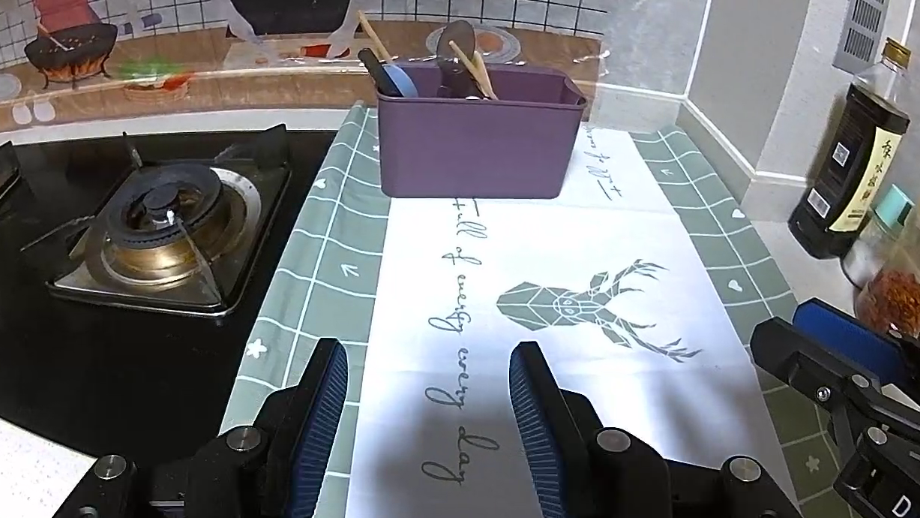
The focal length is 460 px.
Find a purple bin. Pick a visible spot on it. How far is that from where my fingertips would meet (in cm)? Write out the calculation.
Where the fingertips would meet: pixel (425, 350), depth ≈ 13.1 cm
Purple bin: pixel (508, 147), depth ≈ 41.0 cm
Forward = object depth − fingertip depth = 41.0 − 13.1 = 27.9 cm
Right of the fingertips ≈ 7.5 cm
Down from the fingertips ≈ -11.0 cm
Distance = √(forward² + right² + down²) = √(27.9² + 7.5² + (-11.0)²) = 30.9 cm
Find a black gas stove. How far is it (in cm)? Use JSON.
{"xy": [79, 290], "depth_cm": 31.1}
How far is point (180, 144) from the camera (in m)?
0.508
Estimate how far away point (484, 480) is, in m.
0.236
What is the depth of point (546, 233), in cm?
41.1
